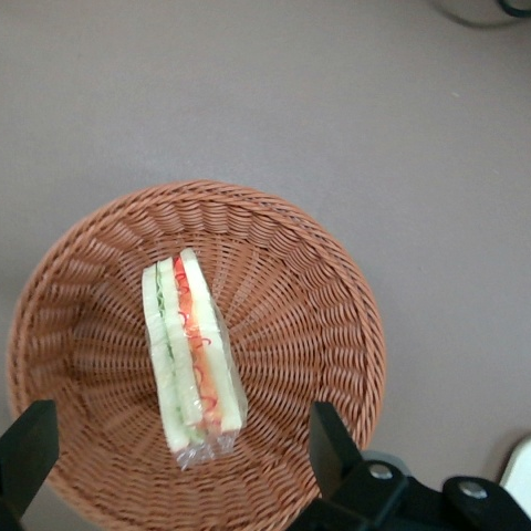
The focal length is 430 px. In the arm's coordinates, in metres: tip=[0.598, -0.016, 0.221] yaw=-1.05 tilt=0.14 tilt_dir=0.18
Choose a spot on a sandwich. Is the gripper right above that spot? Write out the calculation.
Sandwich: pixel (190, 352)
Where the gripper would land: (191, 343)
Offset right in the picture ~ 0.000 m
Offset up in the picture ~ -0.004 m
Picture right, in the arm's axes = (cos(yaw), sin(yaw)) = (cos(-1.05), sin(-1.05)) = (0.498, -0.867)
Picture up, in the arm's axes = (-sin(yaw), cos(yaw)) = (0.867, 0.498)
Move = offset right * picture right + offset up * picture up = 0.000 * (0.498, -0.867) + (-0.004) * (0.867, 0.498) = (-0.003, -0.002) m
Goal = tip + move = (0.598, -0.016) + (-0.003, -0.002) = (0.595, -0.018) m
Distance to move = sqrt((-0.003)**2 + (-0.002)**2) = 0.004 m
Lined up (within 0.02 m)? 0.004 < 0.02, so yes
